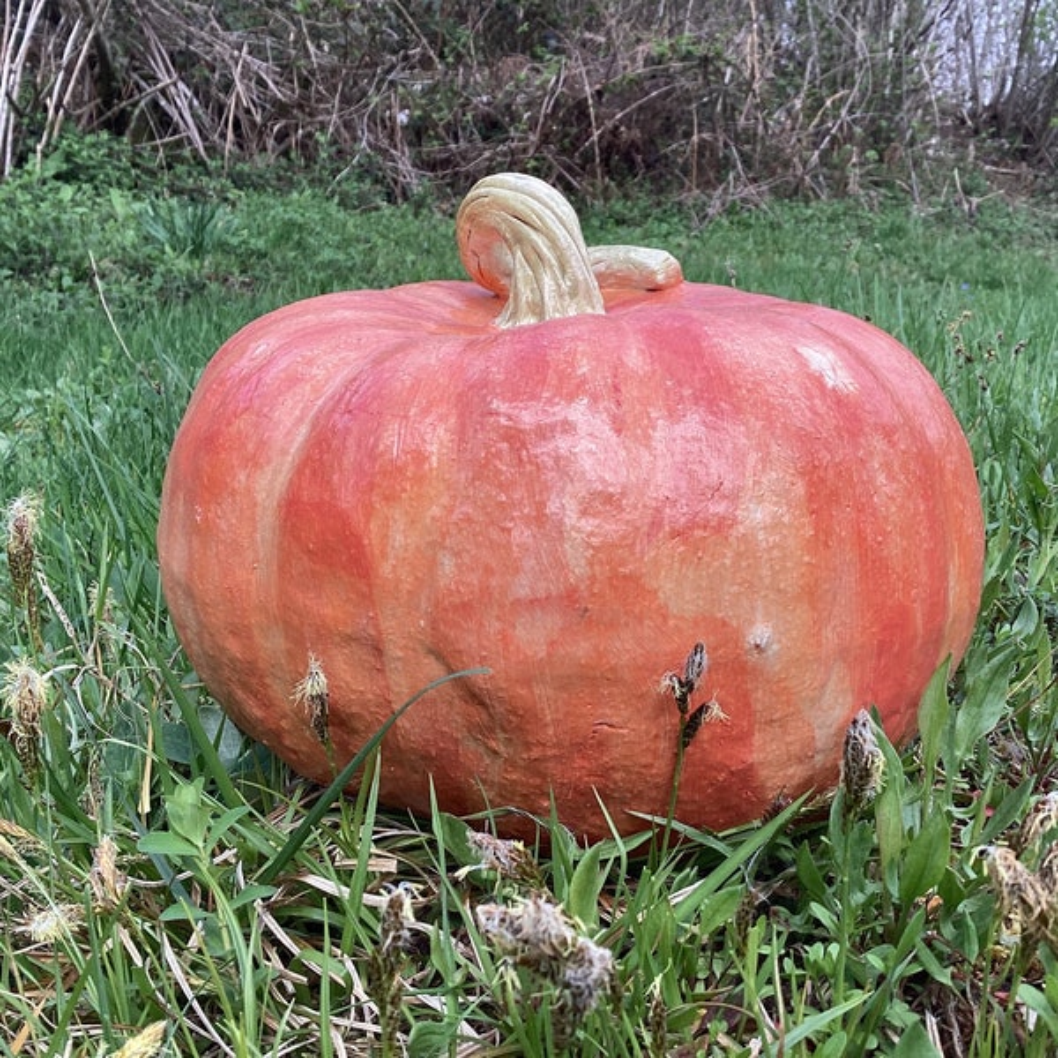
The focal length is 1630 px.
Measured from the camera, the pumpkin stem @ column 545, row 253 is 0.612 m away.
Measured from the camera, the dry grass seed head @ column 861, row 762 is 0.451 m away.
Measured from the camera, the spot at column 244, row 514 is 0.570 m away.
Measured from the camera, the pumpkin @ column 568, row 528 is 0.523 m away.
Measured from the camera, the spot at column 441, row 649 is 0.538 m away.
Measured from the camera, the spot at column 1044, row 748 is 0.609 m away.
